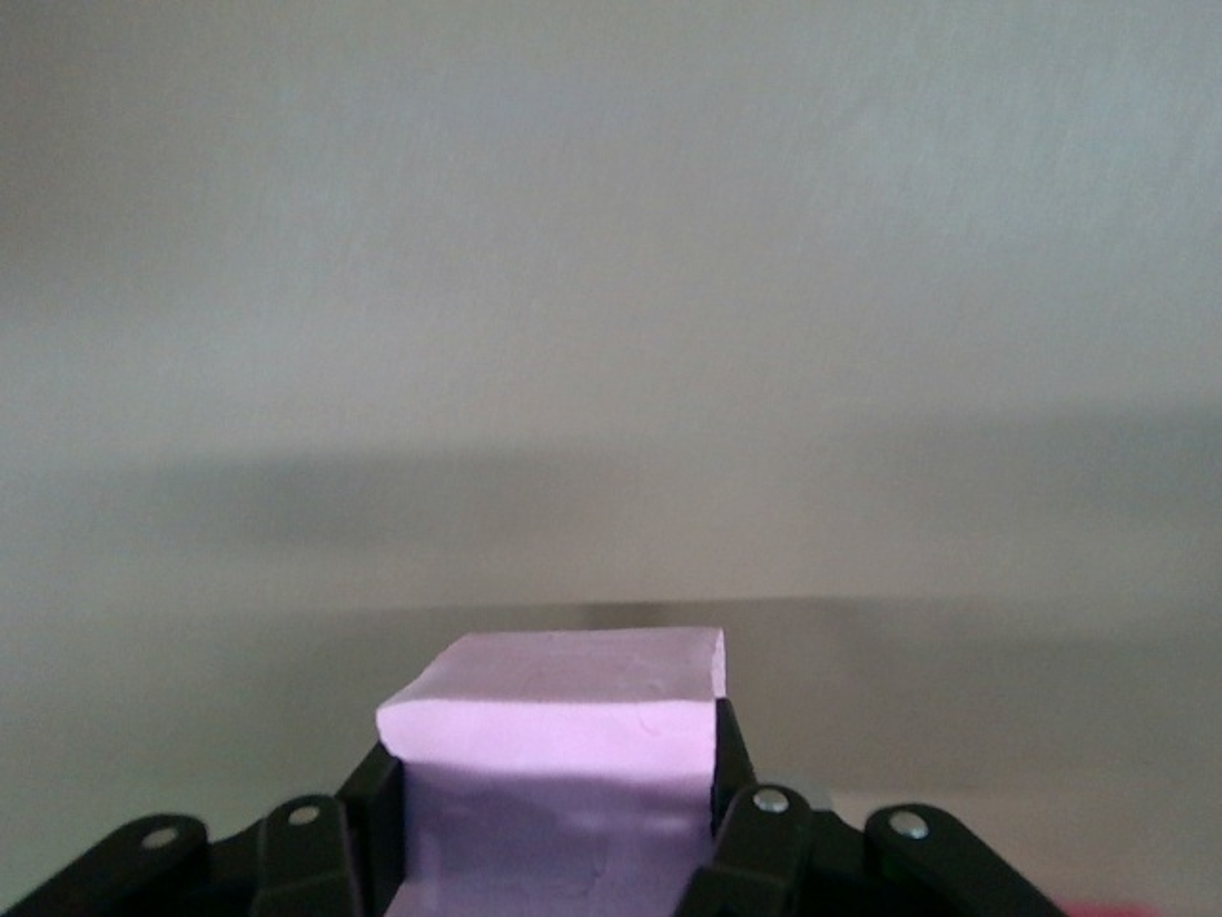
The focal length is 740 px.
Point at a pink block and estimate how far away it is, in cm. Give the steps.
Location: (558, 753)
Endpoints: (407, 772), (711, 772)
Size in the image = 711 − 407 = 304 px
Real size ≈ 5.1 cm
Depth = focal length × real size / size in the image = 740 × 5.1 / 304 = 12.4 cm
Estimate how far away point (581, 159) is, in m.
0.21
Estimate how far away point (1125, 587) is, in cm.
21.2
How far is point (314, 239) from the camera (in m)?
0.22
